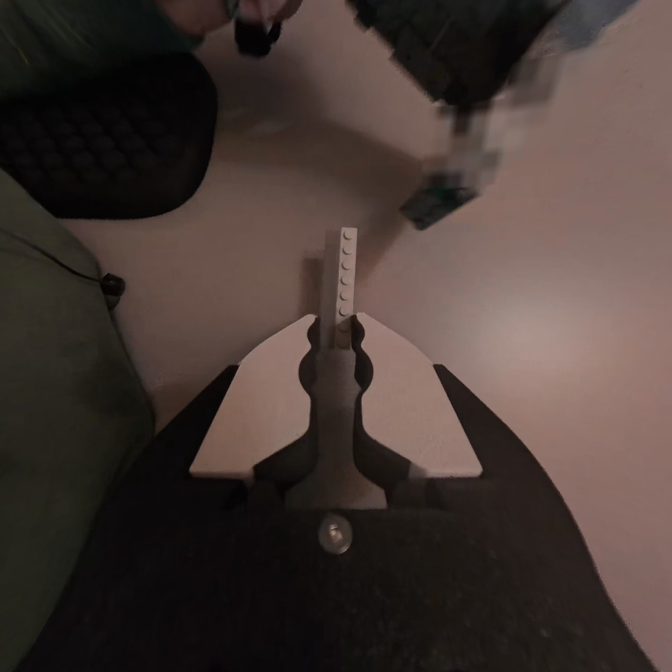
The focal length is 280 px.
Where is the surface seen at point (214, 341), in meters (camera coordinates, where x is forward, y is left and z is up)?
(0.183, 0.079, -0.004)

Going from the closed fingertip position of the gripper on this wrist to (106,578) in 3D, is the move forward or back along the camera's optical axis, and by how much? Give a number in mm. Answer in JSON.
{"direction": "back", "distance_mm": 97}

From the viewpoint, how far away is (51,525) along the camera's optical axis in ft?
0.38

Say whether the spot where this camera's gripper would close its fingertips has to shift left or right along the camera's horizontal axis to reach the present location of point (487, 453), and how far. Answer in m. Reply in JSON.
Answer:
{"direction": "right", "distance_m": 0.036}

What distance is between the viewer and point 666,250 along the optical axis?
164 mm

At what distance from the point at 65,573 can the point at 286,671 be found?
0.453 ft

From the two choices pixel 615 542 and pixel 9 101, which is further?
pixel 9 101

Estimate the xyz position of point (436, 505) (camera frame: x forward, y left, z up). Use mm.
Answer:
(62, -22, -37)

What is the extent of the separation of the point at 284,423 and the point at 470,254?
15.7cm

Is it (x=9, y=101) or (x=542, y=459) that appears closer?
(x=542, y=459)

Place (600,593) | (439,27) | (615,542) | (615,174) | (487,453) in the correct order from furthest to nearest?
(615,174) → (615,542) → (439,27) → (487,453) → (600,593)

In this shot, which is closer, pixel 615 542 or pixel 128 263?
pixel 615 542

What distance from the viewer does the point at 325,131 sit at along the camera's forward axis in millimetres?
194

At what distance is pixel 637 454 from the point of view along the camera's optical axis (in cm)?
15.2

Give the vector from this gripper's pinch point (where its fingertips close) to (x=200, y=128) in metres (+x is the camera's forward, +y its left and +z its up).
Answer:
(0.046, 0.092, 0.132)

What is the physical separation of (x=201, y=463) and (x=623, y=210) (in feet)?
0.82

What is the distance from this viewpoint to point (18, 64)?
0.17 meters

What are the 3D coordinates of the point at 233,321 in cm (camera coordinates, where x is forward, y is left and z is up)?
(18.4, 6.7, 1.0)

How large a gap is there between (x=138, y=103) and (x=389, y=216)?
184 millimetres

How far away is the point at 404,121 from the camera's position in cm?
18.9

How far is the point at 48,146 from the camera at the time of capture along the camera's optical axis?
19.0 centimetres

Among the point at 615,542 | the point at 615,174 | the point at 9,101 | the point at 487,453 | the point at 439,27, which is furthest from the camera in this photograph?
the point at 9,101

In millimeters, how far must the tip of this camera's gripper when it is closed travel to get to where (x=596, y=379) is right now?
151

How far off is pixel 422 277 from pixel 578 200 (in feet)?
0.34

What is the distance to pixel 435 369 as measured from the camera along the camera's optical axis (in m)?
0.09

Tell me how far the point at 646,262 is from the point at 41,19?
1.161 feet

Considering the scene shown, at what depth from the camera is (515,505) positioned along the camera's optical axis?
2.25 inches
